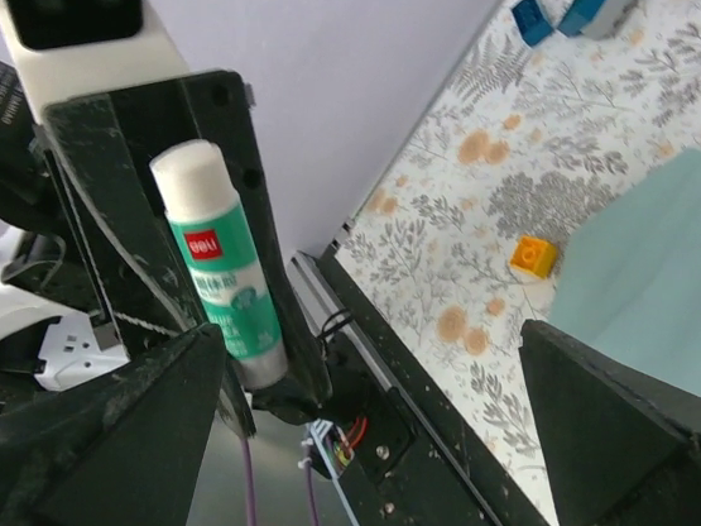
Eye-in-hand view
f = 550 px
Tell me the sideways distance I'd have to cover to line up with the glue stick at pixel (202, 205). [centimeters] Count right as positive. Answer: -4.2
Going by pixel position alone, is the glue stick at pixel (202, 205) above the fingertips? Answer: yes
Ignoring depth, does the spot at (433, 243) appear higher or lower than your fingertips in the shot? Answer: higher
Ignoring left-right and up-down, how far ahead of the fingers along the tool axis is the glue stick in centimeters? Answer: 1.7
